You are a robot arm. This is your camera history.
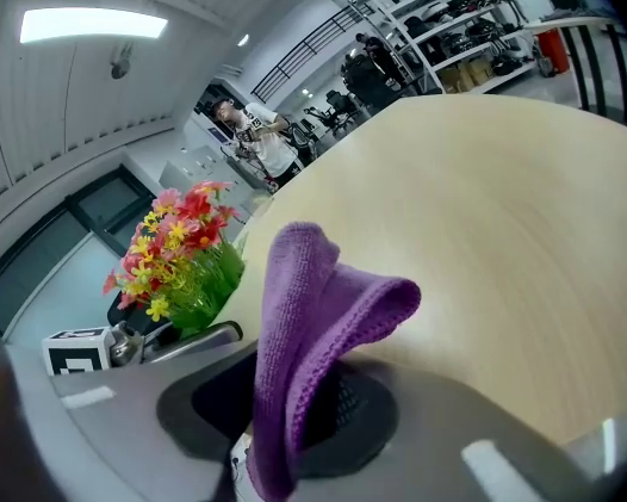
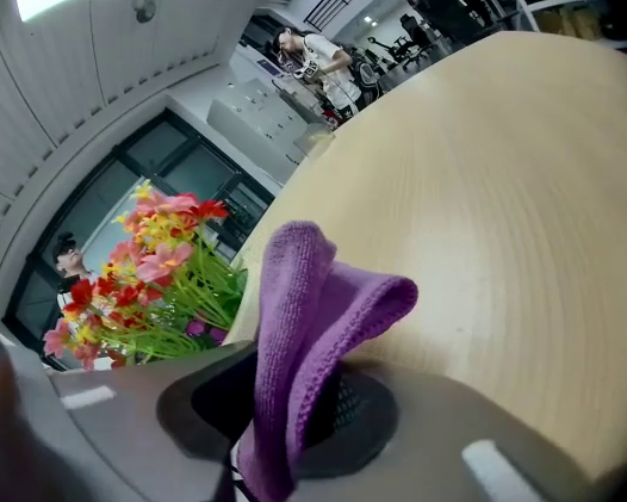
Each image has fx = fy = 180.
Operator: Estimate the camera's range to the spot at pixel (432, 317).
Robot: Looks like 0.115 meters.
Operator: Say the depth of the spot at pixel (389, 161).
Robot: I'd estimate 0.285 meters.
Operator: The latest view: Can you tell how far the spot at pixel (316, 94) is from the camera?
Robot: It's roughly 2.789 meters from the lens.
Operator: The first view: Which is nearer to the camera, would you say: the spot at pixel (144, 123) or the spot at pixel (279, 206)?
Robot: The spot at pixel (279, 206).
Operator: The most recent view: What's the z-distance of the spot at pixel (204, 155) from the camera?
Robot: It's roughly 2.155 meters from the lens.
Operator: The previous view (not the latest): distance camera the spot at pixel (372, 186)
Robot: About 0.311 meters from the camera.
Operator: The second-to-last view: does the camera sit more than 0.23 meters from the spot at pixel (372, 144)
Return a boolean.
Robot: True
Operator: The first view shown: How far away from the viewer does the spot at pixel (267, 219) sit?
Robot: Roughly 0.696 meters from the viewpoint.
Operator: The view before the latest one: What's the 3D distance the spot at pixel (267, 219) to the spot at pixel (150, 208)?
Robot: Around 2.623 meters.
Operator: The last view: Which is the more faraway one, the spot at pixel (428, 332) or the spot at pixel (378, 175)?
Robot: The spot at pixel (378, 175) is further away.
